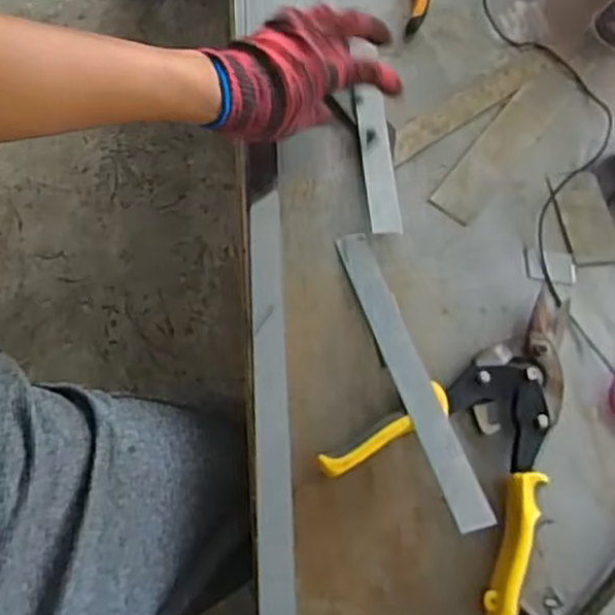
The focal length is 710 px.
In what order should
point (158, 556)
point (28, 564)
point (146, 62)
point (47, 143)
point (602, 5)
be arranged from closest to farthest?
point (146, 62) → point (28, 564) → point (158, 556) → point (602, 5) → point (47, 143)

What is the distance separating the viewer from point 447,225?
0.63 meters

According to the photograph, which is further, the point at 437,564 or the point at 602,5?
the point at 602,5

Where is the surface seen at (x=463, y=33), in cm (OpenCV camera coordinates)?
(14.5, -26.1, 67.3)

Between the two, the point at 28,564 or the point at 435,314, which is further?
the point at 435,314

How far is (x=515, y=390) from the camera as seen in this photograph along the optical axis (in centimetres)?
58.4

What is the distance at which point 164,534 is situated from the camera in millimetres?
560

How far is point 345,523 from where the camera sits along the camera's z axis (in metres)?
0.56

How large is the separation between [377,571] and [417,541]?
1.40 inches

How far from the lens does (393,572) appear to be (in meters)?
0.56

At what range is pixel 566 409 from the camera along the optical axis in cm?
60.3

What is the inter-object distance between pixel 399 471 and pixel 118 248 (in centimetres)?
91.3

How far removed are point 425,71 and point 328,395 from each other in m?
0.31

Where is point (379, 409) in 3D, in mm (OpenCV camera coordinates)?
(48, 71, 578)

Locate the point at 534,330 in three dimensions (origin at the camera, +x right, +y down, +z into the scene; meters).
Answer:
(0.168, 0.010, 0.604)

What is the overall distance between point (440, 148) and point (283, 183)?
14.5 centimetres

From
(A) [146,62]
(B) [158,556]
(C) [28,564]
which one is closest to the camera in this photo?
(A) [146,62]

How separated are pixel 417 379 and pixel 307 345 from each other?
8.5 centimetres

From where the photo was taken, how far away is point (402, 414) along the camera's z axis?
0.57 m

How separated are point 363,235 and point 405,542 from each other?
230 millimetres

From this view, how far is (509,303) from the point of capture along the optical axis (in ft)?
2.03

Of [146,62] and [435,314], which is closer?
[146,62]

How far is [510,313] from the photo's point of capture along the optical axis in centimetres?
61.5
